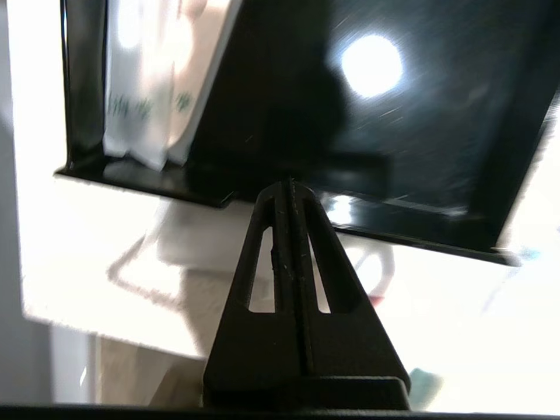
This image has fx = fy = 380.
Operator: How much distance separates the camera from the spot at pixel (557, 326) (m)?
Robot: About 0.218 m from the camera.
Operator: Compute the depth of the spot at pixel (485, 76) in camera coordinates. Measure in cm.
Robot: Looks like 18.1 cm.
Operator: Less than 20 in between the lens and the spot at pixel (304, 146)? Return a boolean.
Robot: true
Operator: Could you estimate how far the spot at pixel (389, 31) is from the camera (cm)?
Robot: The camera is 18.2 cm from the spot at pixel (389, 31).
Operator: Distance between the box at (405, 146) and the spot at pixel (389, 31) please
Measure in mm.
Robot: Around 55 mm, point to point.
